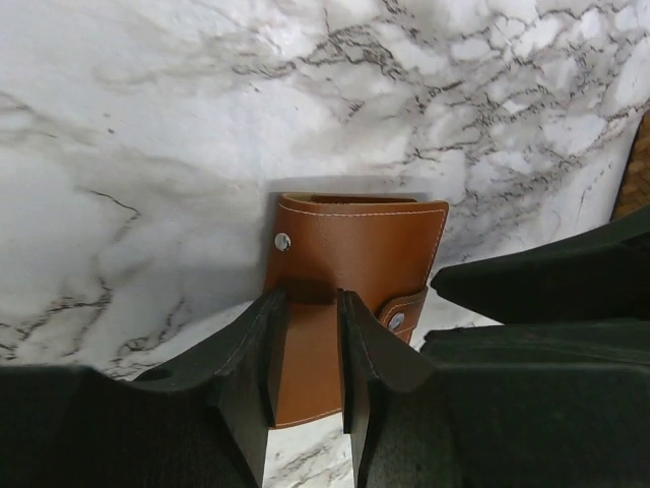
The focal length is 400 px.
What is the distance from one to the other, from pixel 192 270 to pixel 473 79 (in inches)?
5.67

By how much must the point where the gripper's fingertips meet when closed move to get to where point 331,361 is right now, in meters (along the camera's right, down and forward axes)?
(0.008, 0.030, 0.023)

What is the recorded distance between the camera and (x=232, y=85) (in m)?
0.118

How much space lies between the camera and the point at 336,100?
14.0 centimetres

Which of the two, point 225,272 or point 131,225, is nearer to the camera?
point 131,225

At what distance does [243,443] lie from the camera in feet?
0.253

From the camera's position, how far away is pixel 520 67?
0.191 meters

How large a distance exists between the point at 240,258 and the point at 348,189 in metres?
0.051

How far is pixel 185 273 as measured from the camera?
135mm

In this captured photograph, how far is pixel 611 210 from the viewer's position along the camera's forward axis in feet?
1.102

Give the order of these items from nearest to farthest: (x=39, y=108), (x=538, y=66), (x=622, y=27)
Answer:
1. (x=39, y=108)
2. (x=538, y=66)
3. (x=622, y=27)

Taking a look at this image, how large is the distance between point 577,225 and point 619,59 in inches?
4.65

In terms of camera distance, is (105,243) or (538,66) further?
(538,66)

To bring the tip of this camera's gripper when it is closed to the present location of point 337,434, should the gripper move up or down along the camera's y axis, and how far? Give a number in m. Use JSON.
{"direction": "down", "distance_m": 0.089}

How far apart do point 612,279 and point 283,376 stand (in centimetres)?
14.4

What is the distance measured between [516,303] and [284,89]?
13.9 centimetres

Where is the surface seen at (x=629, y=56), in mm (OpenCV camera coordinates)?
(188, -121, 247)

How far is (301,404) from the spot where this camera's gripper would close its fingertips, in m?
0.055

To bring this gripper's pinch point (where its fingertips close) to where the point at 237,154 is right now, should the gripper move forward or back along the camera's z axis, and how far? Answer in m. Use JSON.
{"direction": "back", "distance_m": 0.022}

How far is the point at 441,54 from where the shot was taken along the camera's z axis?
159mm

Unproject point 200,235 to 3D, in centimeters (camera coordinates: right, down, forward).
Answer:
(-4.2, -0.5, 13.2)

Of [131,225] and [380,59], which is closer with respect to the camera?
[131,225]

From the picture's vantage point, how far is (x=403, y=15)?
14.2cm

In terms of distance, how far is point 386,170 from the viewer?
0.168 metres

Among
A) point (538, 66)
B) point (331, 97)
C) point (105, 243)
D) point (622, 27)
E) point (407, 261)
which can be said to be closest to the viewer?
point (105, 243)

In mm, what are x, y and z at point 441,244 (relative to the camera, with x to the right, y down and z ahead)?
(60, -2, 213)

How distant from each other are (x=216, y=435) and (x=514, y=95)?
0.670 feet
